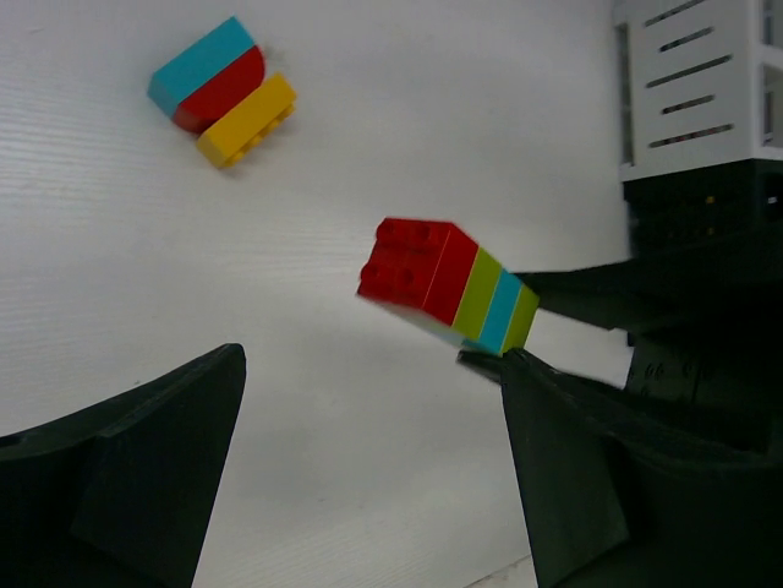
Input: Would a camera move just long enough to touch the lime-green brick at (480, 288) be too short to touch the yellow brick at (226, 141)?
Output: yes
Input: If this image were spun half a turn, would the gripper appear left of the lime-green brick at (480, 288)?
Output: no
Input: If a zoomed-in crop is centered on the yellow brick at (226, 141) and I want it on the lime-green brick at (480, 288) instead, which way do I slide the crop, left or right?
Output: right
